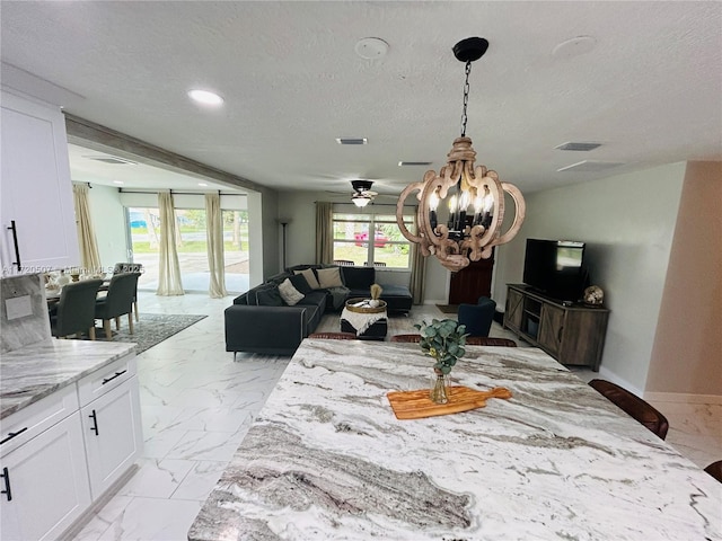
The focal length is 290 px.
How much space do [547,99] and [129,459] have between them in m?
3.41

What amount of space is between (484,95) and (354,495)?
6.23 feet

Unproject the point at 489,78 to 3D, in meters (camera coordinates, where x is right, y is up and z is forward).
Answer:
(0.60, 0.90, 1.37)

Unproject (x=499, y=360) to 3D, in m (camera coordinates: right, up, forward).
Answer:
(0.98, -0.64, 2.07)

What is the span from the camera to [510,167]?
131 inches

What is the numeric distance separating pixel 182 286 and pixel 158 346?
3357 mm

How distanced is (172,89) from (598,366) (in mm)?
5138

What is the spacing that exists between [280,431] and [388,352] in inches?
40.8

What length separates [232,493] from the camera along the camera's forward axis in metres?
0.98

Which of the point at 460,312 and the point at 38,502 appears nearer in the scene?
the point at 38,502

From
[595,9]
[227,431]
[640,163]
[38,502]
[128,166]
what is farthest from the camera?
[128,166]

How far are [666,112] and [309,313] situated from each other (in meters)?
3.96

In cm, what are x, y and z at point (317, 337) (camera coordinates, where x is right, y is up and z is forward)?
(-36, -56, 243)

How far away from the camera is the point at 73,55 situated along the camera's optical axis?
1.28 m

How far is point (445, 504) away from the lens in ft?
3.18

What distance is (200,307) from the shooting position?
244 inches

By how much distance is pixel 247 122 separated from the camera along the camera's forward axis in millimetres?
2068

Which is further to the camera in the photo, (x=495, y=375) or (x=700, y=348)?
(x=700, y=348)

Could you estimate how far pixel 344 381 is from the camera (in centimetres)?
171

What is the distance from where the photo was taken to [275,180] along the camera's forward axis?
16.7 feet

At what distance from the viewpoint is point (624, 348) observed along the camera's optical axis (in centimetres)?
340

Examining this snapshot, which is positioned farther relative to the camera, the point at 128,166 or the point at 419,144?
the point at 128,166

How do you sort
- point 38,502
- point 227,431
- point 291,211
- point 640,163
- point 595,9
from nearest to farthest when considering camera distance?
point 595,9 < point 38,502 < point 227,431 < point 640,163 < point 291,211
